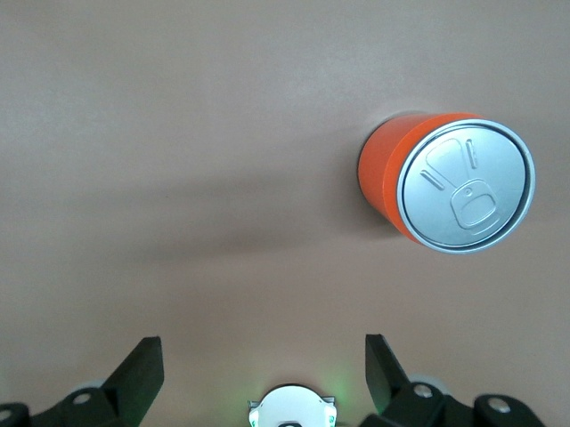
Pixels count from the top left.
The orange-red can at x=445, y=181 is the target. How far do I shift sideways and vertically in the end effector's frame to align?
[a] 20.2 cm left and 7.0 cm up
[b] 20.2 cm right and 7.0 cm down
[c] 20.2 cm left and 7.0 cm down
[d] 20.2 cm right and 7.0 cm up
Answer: d
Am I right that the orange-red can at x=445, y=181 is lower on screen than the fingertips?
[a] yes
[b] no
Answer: b
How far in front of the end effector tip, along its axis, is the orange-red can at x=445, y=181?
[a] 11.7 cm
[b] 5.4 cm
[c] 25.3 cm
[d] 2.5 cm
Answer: c
